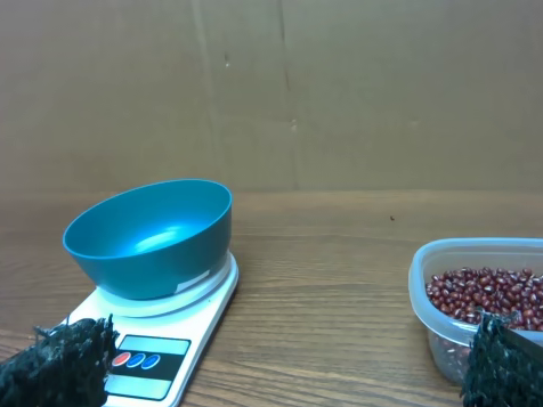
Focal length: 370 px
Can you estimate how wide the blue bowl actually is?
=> around 136 mm
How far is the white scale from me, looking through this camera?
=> around 340 mm
